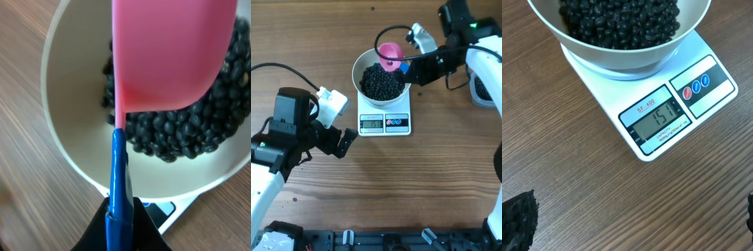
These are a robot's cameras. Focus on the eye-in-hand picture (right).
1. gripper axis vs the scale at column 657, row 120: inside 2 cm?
no
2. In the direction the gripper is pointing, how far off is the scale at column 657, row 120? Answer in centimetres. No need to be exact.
Approx. 16 cm.
